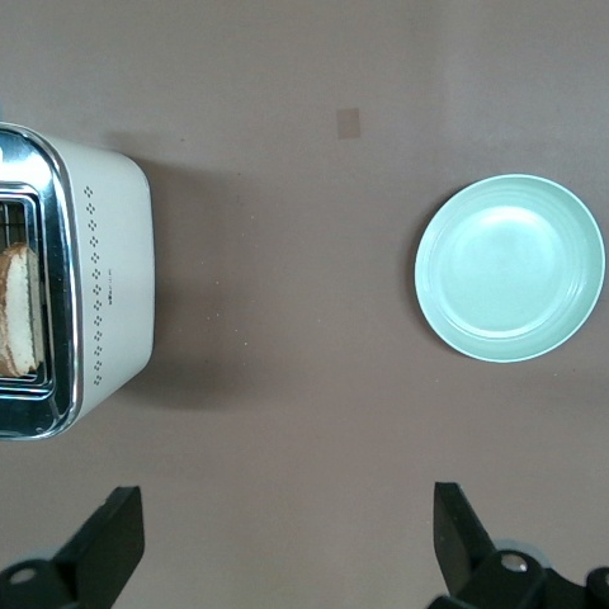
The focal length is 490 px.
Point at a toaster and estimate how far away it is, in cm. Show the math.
Position in the image: (62, 197)
Edges: (33, 131), (33, 438)
Apparent span = 438 - 131 = 307 px
Actual span ~ 24.0 cm
Depth = focal length * actual span / apparent span = 490 * 24.0 / 307 = 38.3 cm
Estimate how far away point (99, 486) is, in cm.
60.6
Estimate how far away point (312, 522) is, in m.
0.607
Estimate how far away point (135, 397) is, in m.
0.581
